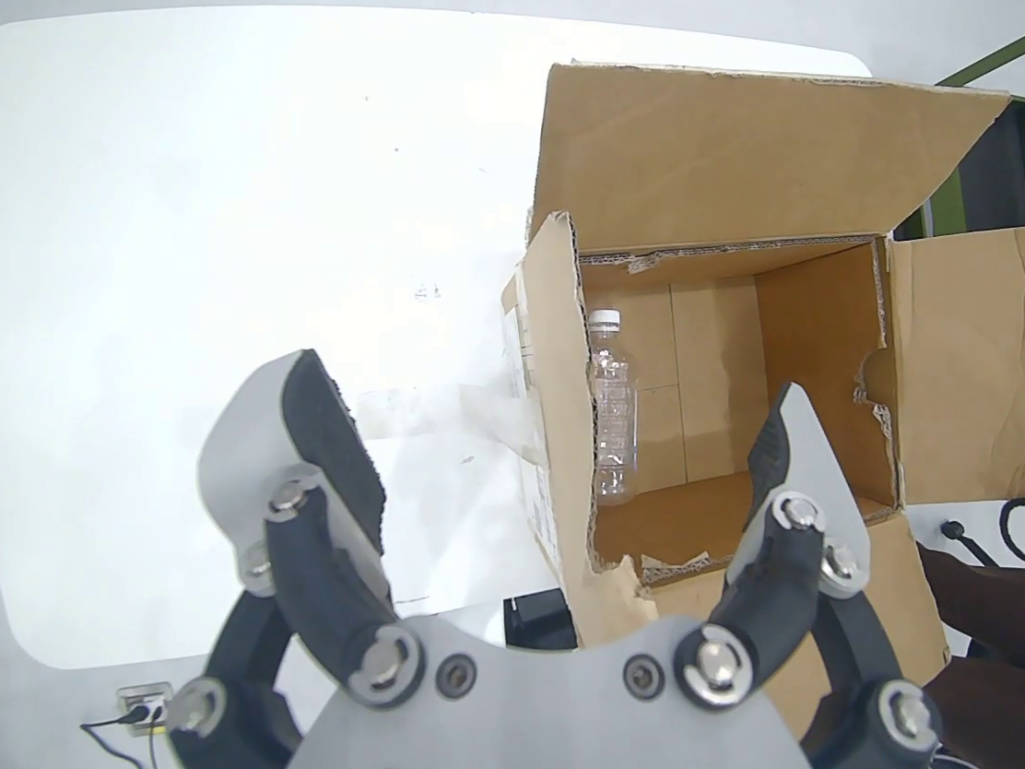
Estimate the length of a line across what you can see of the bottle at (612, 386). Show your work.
Real span ≈ 18.9 cm
Edge pixels: (609, 309), (617, 502)
Span in pixels = √((617 − 609)² + (502 − 309)²) = 193 px
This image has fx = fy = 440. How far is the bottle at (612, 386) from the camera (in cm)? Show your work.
Distance from the camera = focal length × real span / span in pixels = 440 × 18.9 / 193 = 43.1 cm
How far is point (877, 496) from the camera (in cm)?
37.6
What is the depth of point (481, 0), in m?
1.02
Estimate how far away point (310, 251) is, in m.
0.40
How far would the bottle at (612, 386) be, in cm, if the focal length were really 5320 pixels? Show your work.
Distance from the camera = focal length × real span / span in pixels = 5320 × 18.9 / 193 = 521.0 cm
